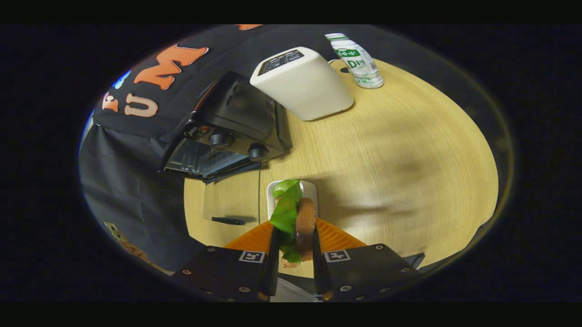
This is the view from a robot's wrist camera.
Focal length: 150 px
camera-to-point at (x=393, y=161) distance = 21.0cm
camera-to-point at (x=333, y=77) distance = 18.7cm
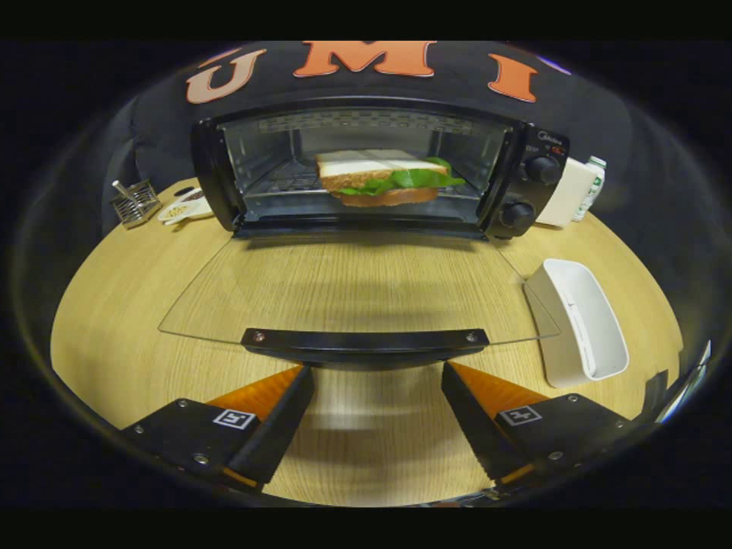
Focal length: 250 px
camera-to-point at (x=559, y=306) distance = 16.9cm
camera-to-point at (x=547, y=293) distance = 18.9cm
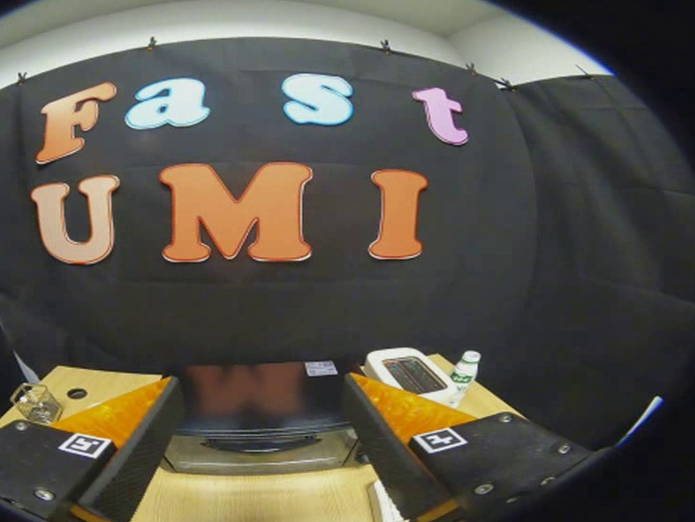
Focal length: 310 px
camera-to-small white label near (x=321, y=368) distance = 54.9cm
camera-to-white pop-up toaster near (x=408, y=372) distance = 60.8cm
